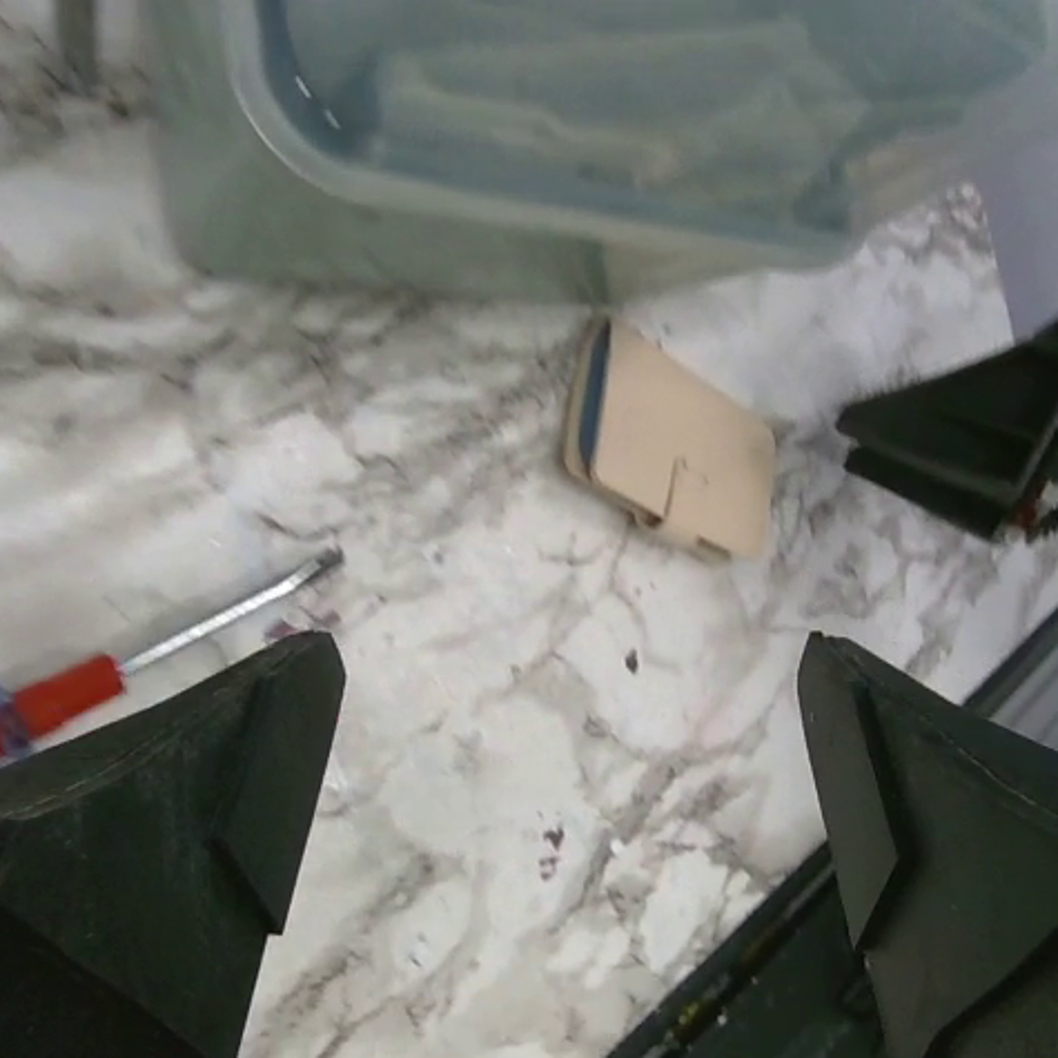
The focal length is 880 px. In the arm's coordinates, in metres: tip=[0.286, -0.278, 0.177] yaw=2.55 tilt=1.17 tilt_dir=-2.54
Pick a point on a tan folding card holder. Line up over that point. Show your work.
Tan folding card holder: pixel (655, 439)
Where the gripper would land: (238, 667)
Gap right in the image ≈ 0.151 m
Gap up in the image ≈ 0.094 m
Image right, in the arm's axes = (cos(yaw), sin(yaw)) = (cos(2.55), sin(2.55)) = (-0.830, 0.558)
Image up, in the arm's axes = (-sin(yaw), cos(yaw)) = (-0.558, -0.830)
Move = gap right × image right + gap up × image up = 0.151 × (-0.830, 0.558) + 0.094 × (-0.558, -0.830) = (-0.178, 0.006) m
Target = tip + move = (0.286, -0.278) + (-0.178, 0.006) = (0.108, -0.272) m
Distance to move = √((-0.178)² + 0.006²) = 0.178 m
Lined up before moving (within 0.02 m)? 0.178 ≥ 0.02, so no
